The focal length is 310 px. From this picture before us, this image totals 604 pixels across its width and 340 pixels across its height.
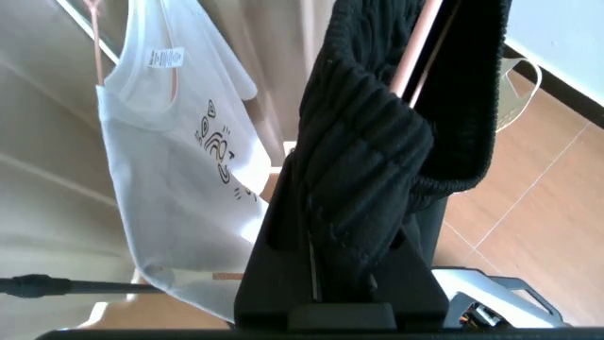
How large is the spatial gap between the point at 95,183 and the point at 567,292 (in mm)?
1510

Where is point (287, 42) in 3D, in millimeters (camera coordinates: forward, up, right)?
(788, 324, -34)

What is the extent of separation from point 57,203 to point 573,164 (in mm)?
1758

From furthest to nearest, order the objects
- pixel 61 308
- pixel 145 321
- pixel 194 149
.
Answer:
1. pixel 145 321
2. pixel 61 308
3. pixel 194 149

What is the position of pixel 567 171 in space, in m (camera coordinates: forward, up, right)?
(1.264, -0.010, 1.108)

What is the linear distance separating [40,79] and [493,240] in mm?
1409

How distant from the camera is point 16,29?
369 mm

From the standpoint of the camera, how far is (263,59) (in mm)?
857

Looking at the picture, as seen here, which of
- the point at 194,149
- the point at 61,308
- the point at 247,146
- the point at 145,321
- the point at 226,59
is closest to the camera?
the point at 194,149

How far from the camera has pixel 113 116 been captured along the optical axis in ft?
0.830

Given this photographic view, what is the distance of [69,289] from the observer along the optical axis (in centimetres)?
51.8

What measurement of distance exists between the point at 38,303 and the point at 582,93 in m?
2.101

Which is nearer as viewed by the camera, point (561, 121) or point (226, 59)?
point (226, 59)

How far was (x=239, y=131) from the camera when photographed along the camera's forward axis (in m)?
0.711

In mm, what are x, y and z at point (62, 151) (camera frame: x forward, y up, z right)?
(528, 30, -414)

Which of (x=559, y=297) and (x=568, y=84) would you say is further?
(x=568, y=84)

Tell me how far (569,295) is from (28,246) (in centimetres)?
163.1

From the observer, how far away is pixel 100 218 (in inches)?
29.22

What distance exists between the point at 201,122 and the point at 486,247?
117.3 centimetres

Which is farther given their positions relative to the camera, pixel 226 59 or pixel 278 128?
pixel 278 128

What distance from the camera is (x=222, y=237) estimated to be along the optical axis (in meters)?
0.459

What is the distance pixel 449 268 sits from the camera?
0.927 metres

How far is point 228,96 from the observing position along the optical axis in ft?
2.063
